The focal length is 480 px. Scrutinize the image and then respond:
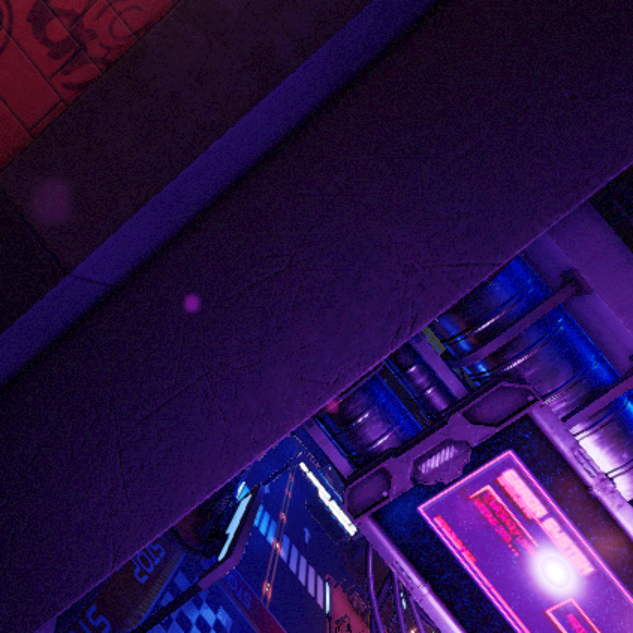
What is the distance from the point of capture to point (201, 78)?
15.4 feet

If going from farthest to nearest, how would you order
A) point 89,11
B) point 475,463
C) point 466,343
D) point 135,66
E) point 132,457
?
point 466,343, point 475,463, point 132,457, point 89,11, point 135,66

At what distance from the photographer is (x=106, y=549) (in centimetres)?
567

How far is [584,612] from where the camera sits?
660 centimetres

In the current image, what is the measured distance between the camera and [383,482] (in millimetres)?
6785

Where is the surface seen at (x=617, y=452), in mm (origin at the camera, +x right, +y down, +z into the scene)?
(4248, 1983, 7112)

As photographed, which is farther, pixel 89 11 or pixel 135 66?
pixel 89 11

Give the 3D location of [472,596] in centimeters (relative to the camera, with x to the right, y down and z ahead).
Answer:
(223, 407, 680)

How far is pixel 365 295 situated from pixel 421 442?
229cm

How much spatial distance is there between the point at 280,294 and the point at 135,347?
1934mm

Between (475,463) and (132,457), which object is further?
(475,463)

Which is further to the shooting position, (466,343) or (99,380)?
(466,343)

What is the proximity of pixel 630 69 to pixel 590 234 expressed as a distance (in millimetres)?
1926

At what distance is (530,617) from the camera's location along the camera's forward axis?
264 inches

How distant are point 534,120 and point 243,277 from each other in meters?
3.72

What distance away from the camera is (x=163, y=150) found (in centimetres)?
467

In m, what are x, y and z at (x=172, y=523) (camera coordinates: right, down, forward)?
(-1.83, 2.62, 5.68)

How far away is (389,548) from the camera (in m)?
6.78

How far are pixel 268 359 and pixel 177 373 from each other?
3.79ft

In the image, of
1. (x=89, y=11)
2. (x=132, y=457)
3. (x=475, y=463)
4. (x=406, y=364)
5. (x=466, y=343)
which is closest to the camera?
(x=89, y=11)

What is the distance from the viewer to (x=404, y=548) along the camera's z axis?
6893 millimetres

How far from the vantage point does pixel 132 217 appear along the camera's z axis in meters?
4.65

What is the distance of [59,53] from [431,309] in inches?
192
